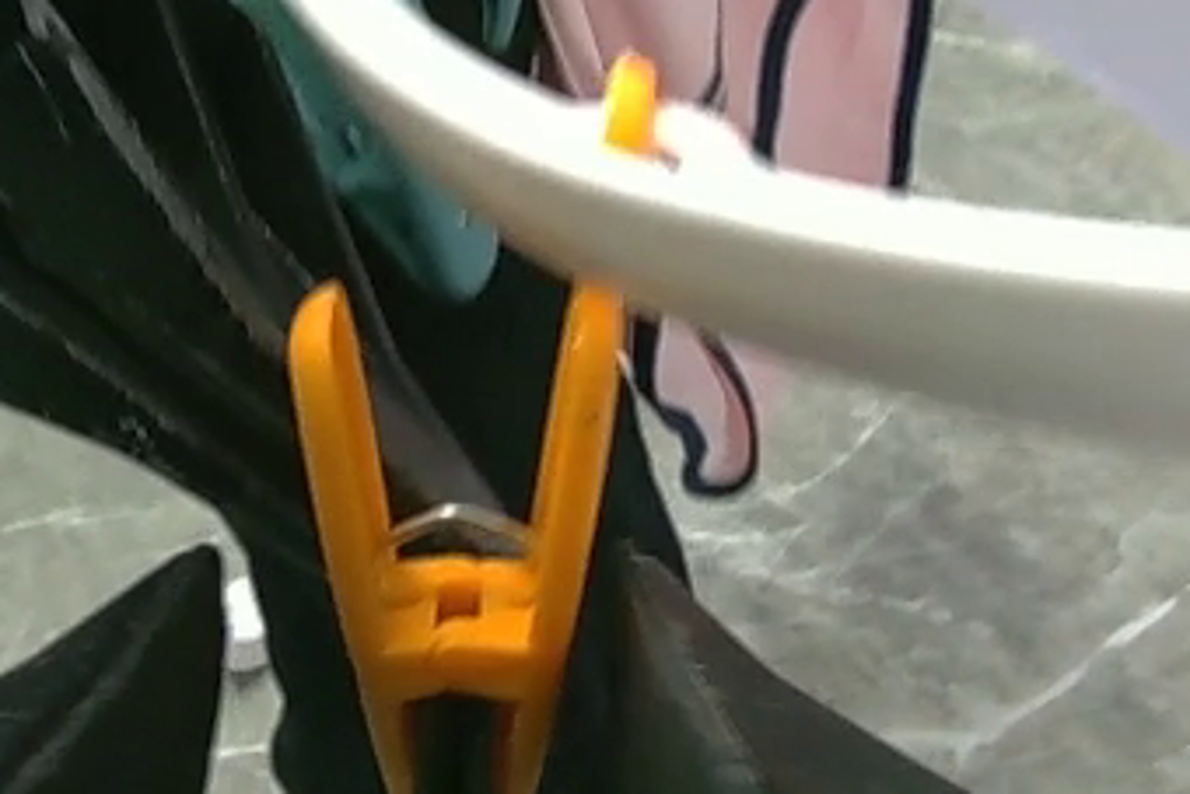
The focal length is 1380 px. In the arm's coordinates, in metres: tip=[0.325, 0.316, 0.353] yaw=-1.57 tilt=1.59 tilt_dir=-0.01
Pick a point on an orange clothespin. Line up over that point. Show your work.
Orange clothespin: at (449, 578)
Spot straight below the gripper: (408, 583)
Offset right in the image: about 0.009 m
Offset up in the image: about -0.012 m
Image right, in the arm's axes = (cos(yaw), sin(yaw)) = (cos(-1.57), sin(-1.57)) = (0.001, -1.000)
Image up, in the arm's axes = (-sin(yaw), cos(yaw)) = (1.000, 0.001)
Move = offset right * image right + offset up * image up = 0.009 * (0.001, -1.000) + (-0.012) * (1.000, 0.001) = (-0.012, -0.009) m
New position = tip + move = (0.325, 0.316) + (-0.012, -0.009) = (0.313, 0.307) m
Length of the move = sqrt((-0.012)^2 + (-0.009)^2) = 0.015 m
Lined up to begin with (within 0.02 m)? 0.015 < 0.02, so yes
